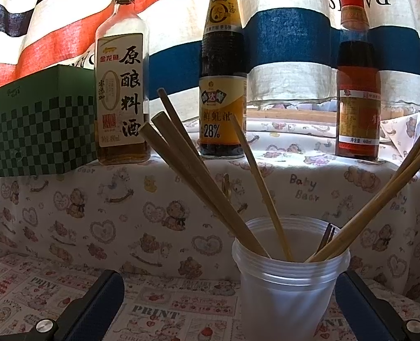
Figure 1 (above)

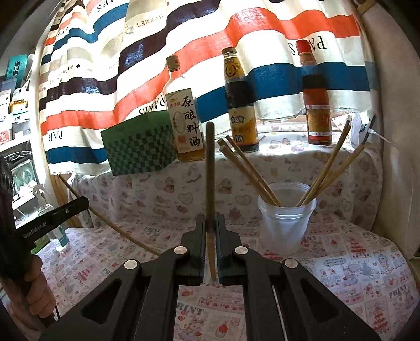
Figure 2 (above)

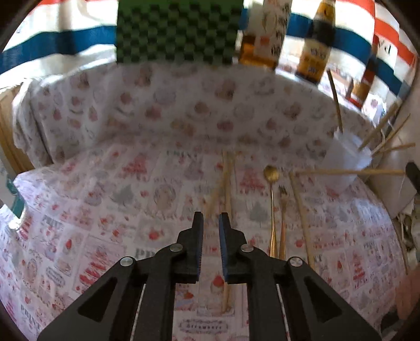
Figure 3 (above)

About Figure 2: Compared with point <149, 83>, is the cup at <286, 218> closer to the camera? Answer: Yes.
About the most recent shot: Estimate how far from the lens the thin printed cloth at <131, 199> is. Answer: 18.5 cm.
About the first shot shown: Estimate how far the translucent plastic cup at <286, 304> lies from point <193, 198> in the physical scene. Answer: 15.3 cm.
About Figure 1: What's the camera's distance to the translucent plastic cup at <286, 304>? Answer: 15.7 cm.
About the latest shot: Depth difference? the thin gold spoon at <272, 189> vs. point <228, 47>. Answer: 6.5 cm.
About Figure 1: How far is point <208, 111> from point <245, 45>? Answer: 9.4 cm.
